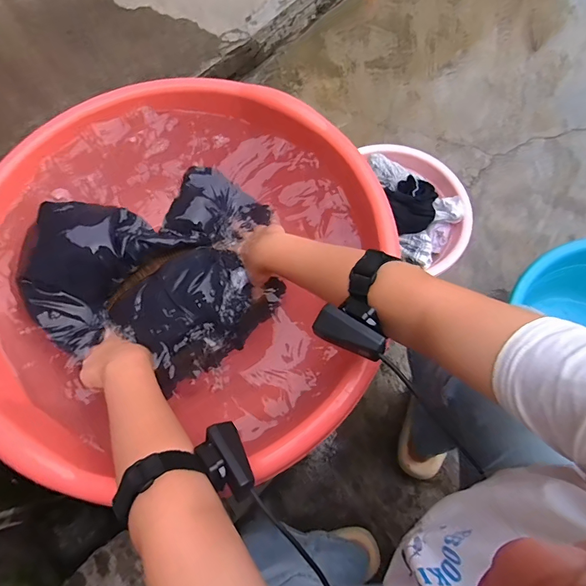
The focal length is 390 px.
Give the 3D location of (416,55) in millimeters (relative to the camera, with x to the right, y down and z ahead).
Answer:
(371, -715, 1175)

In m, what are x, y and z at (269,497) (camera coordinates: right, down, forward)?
(-0.046, 0.409, 0.783)

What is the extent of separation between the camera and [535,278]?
0.917 meters

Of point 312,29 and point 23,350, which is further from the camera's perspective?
point 312,29

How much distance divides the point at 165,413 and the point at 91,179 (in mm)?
370

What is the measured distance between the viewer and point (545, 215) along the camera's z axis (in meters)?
1.012

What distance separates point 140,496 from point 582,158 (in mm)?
1281

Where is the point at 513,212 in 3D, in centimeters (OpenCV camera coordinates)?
(57.1, -20.8, 101.5)

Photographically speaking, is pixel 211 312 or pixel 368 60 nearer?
pixel 211 312

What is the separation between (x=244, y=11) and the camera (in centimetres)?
106.0

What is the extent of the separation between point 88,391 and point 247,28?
1.014 m

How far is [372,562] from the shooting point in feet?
2.296

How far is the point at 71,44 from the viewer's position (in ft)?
3.331

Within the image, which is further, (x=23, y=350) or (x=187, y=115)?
(x=187, y=115)

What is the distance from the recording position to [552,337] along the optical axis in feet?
0.894

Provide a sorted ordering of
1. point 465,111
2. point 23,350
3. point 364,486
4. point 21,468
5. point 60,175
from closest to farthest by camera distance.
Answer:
point 21,468
point 23,350
point 60,175
point 364,486
point 465,111

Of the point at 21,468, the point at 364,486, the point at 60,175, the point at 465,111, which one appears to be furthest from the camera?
the point at 465,111

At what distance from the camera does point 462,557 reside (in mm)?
292

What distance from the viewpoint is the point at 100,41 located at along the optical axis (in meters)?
1.021

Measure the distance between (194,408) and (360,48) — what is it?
1179mm

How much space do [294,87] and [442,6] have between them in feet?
1.893

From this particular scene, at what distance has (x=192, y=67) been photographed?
39.99 inches

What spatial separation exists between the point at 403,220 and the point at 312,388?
0.483 metres
